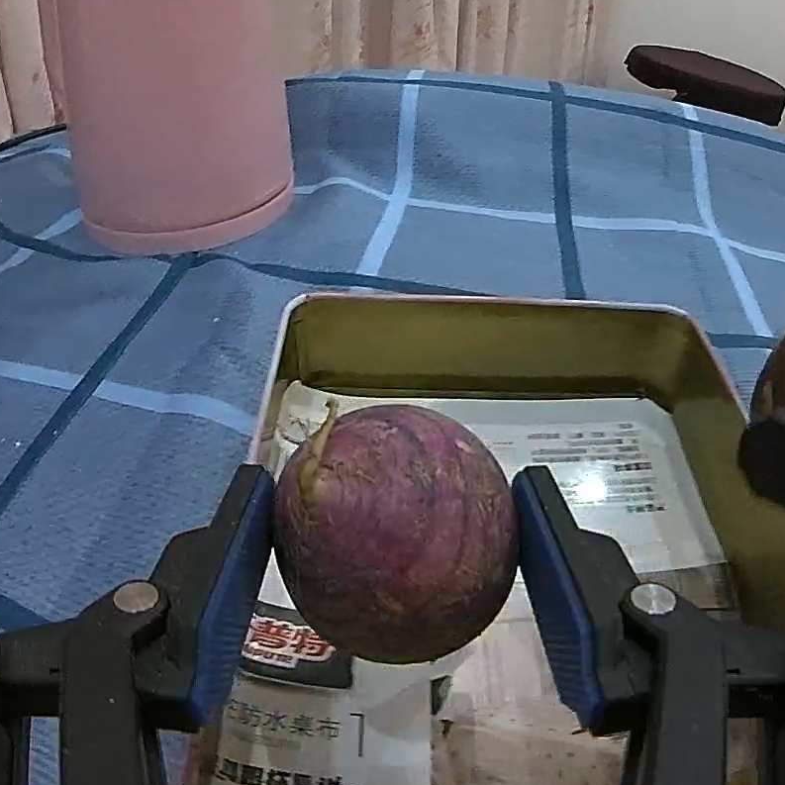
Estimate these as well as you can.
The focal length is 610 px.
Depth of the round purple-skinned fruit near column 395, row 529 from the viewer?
9 cm

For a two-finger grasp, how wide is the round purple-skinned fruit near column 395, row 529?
4 cm

